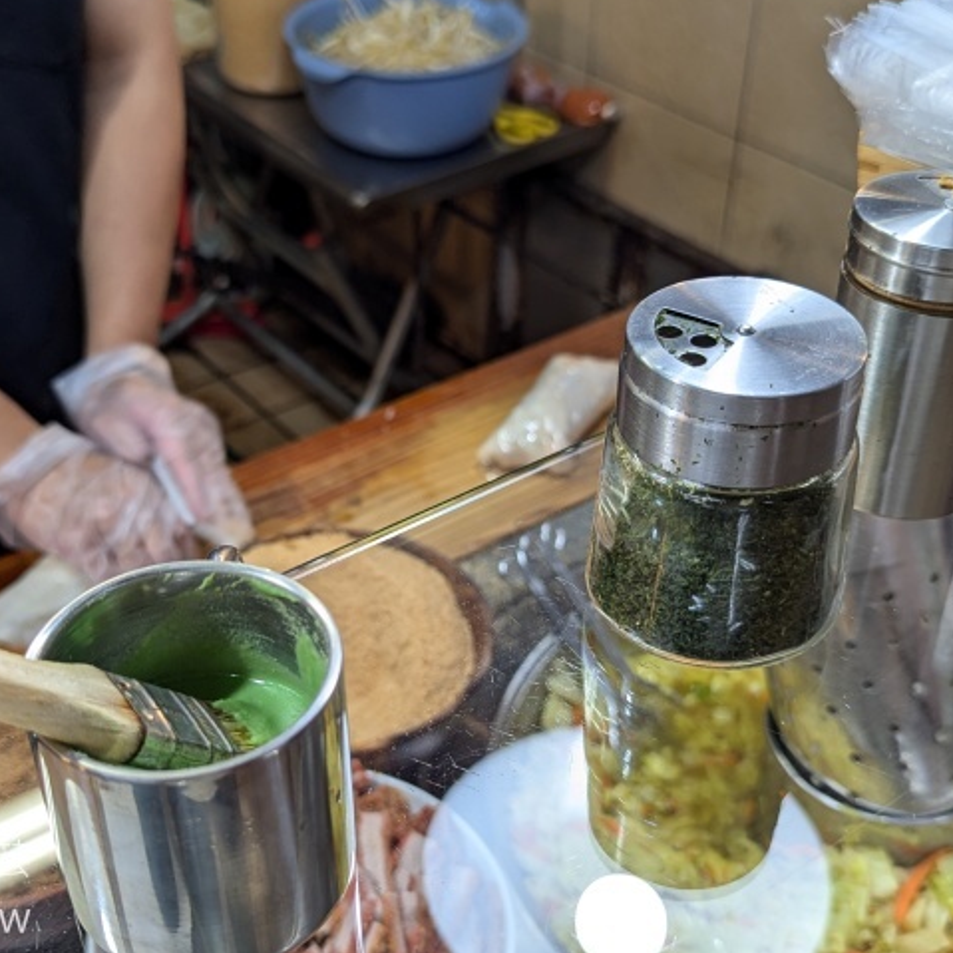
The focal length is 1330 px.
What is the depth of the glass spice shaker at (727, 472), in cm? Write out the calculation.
Opposite edges: (751, 278), (700, 664)
Real size: about 19.0 cm
Size in pixels = sqrt((751 - 700)^2 + (664 - 278)^2) = 389 px
Distance = focal length * real size / size in pixels = 1330 * 19.0 / 389 = 65.0 cm
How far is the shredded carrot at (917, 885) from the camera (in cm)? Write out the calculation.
Opposite edges: (941, 849), (895, 923)
Real size: about 5.3 cm
Size in pixels = sqrt((941 - 895)^2 + (923 - 849)^2) = 87 px
Distance = focal length * real size / size in pixels = 1330 * 5.3 / 87 = 81.0 cm
